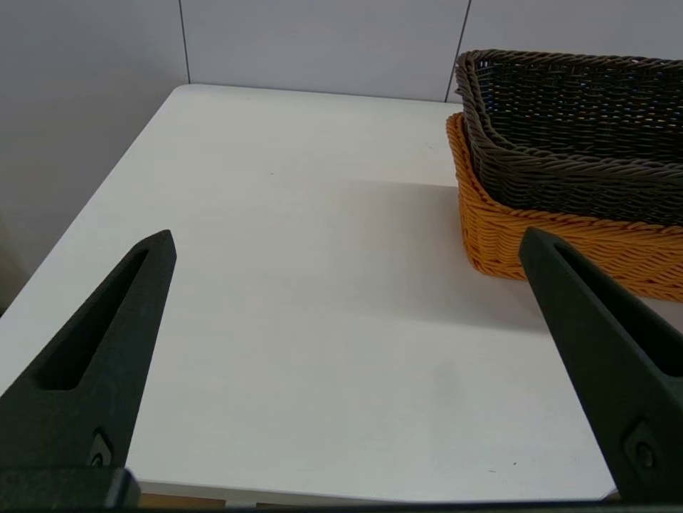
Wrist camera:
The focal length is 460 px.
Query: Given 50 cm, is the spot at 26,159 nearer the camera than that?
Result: nope
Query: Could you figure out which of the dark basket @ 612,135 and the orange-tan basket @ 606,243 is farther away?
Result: the dark basket
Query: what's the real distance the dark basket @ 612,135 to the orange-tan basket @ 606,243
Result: 18.4 cm
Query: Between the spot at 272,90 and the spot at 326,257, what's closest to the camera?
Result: the spot at 326,257
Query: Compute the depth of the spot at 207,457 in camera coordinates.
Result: 26.8 cm
